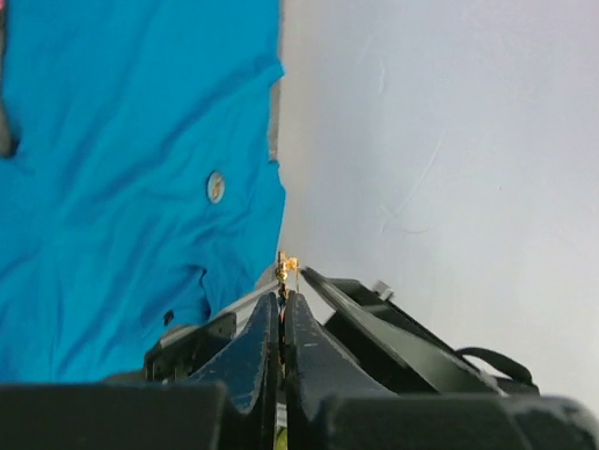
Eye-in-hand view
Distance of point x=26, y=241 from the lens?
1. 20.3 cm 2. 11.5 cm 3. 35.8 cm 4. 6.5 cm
3
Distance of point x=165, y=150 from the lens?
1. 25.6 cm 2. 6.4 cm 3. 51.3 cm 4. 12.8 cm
3
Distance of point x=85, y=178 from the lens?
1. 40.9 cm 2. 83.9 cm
1
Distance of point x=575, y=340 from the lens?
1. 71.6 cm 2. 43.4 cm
1
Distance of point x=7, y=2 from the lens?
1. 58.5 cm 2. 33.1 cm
2
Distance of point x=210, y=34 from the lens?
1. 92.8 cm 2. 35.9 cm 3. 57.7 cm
3
